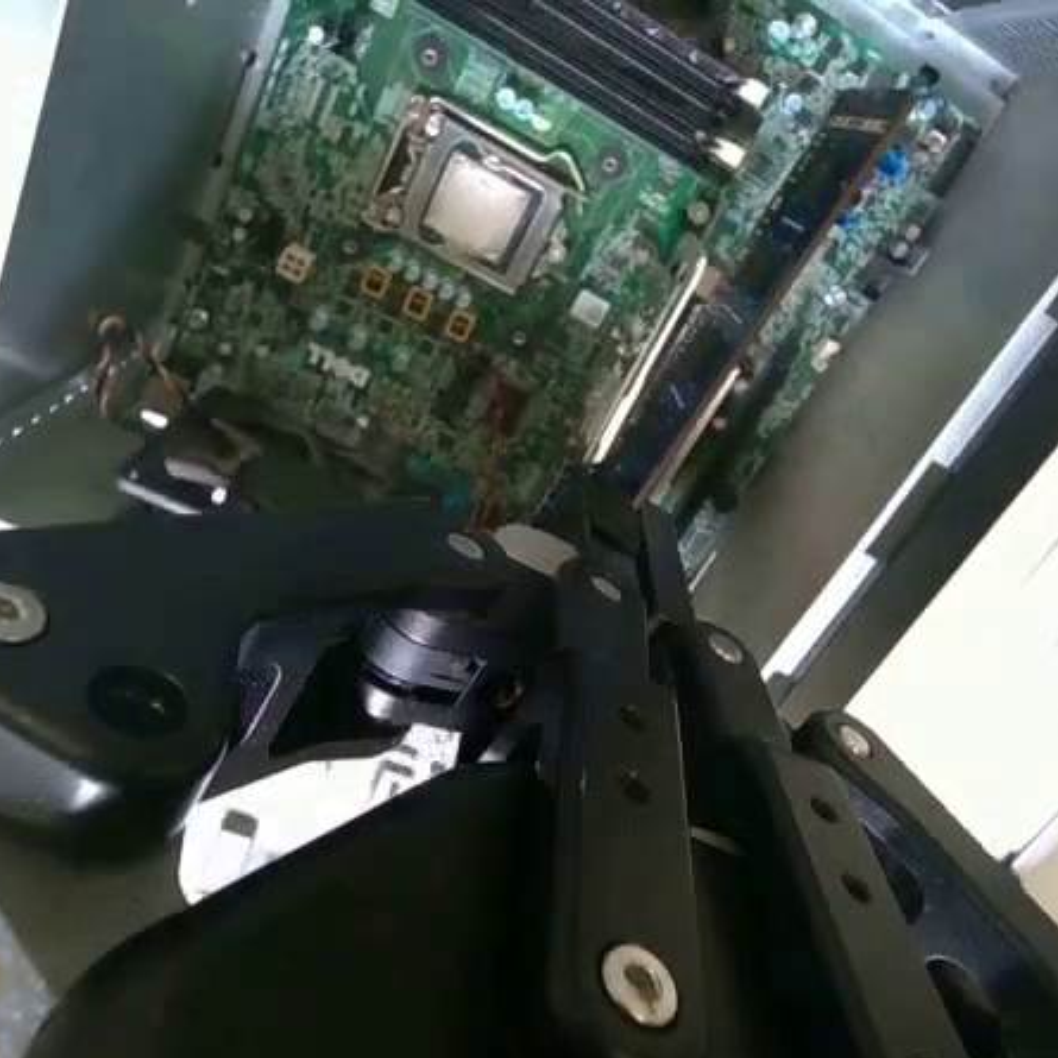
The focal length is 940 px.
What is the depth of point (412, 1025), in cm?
6.1
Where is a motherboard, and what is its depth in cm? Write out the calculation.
Position in the image: (483, 212)
Endpoints: (250, 120), (838, 348)
Size in the image = √((838 − 250)² + (348 − 120)²) = 631 px
True size ≈ 24.5 cm
Depth = focal length × true size / size in the image = 940 × 24.5 / 631 = 36.5 cm
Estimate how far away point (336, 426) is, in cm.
40.6
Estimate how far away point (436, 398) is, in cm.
40.1
